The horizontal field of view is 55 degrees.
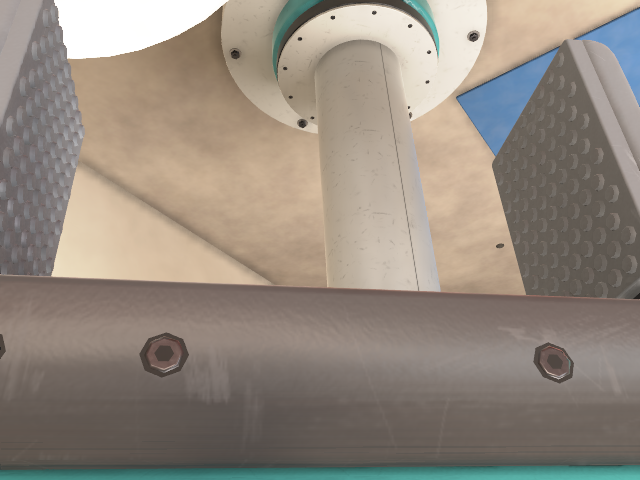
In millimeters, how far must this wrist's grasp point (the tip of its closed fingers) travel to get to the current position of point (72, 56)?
499

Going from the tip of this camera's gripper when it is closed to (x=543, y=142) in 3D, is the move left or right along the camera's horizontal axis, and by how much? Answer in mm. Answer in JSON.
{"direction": "right", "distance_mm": 48}

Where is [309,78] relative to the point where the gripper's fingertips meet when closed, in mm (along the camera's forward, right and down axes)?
(1076, -19, -287)

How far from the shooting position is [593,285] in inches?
4.18

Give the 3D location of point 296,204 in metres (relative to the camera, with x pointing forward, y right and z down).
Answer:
(1.768, -0.068, -0.103)

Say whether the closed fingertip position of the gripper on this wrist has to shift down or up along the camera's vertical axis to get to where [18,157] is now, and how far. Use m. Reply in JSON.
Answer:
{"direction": "down", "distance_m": 0.019}

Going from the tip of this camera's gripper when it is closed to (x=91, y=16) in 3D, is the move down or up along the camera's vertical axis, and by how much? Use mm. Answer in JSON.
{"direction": "up", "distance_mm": 159}

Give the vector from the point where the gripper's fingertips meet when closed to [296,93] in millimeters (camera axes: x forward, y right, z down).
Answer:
(1107, -45, -264)

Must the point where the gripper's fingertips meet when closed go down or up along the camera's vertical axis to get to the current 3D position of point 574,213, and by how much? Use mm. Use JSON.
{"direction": "down", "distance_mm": 27}

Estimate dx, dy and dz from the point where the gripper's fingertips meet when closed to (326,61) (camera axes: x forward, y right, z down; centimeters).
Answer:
(101.3, 1.4, -30.2)

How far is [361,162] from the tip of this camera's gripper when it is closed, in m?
0.85

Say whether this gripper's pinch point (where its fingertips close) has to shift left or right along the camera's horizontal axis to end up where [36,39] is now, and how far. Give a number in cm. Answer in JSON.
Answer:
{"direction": "left", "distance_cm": 4.4}

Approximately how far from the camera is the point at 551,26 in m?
1.30

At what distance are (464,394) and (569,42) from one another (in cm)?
8.3

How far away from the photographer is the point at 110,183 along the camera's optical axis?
5.380 feet

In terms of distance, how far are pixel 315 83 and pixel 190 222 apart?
78.4cm

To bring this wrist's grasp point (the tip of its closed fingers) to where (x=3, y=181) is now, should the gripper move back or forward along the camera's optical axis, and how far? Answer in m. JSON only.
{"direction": "back", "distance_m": 0.041}

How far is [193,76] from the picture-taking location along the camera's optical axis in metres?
1.36

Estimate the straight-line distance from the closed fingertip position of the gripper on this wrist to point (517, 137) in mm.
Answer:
48

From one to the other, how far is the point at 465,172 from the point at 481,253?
0.44 meters
